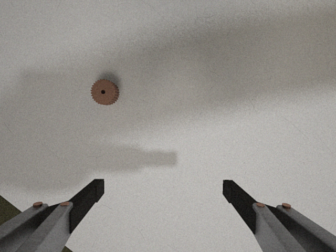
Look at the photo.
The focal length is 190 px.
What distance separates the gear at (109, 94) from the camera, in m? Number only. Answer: 0.245
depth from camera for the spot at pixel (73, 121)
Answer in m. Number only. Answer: 0.267
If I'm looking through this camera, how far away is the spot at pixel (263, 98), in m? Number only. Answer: 0.256
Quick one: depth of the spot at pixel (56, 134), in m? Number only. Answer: 0.269
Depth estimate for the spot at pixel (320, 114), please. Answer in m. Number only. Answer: 0.256
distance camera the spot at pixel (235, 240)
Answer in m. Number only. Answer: 0.273
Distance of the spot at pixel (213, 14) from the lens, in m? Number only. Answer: 0.250
